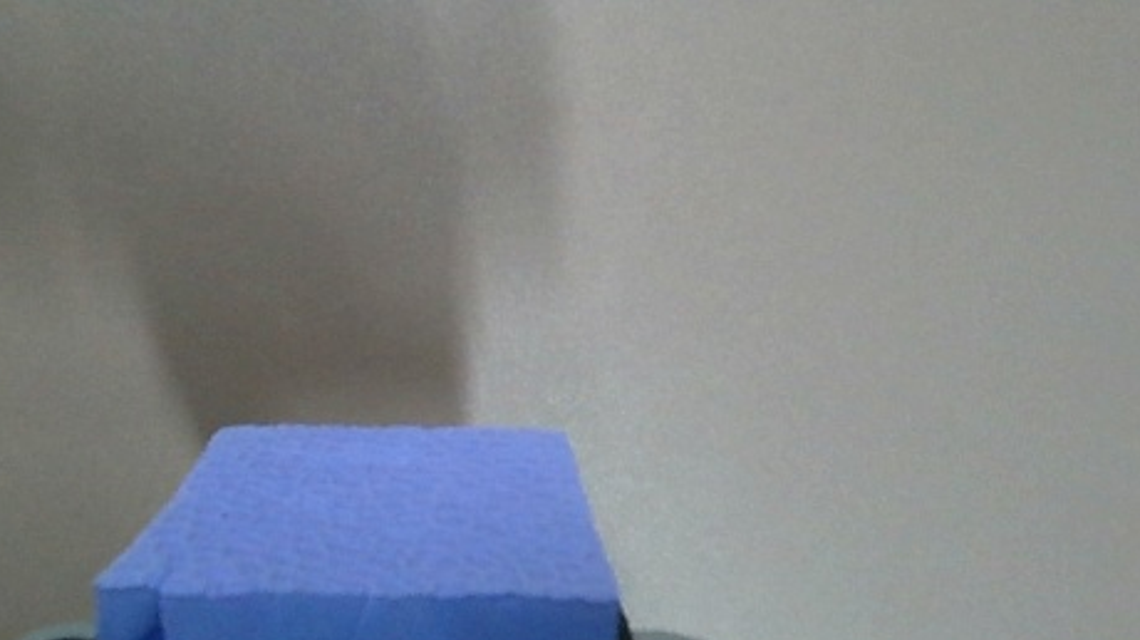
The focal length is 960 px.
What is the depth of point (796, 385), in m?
0.231
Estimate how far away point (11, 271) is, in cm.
21.7
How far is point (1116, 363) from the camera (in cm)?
23.4
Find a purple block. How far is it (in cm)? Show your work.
Pixel: (363, 621)
Opposite edges: (100, 628), (615, 628)
Size in the image = 615 - 100 = 515 px
Real size ~ 5.9 cm
Distance = focal length * real size / size in the image = 960 * 5.9 / 515 = 11.0 cm
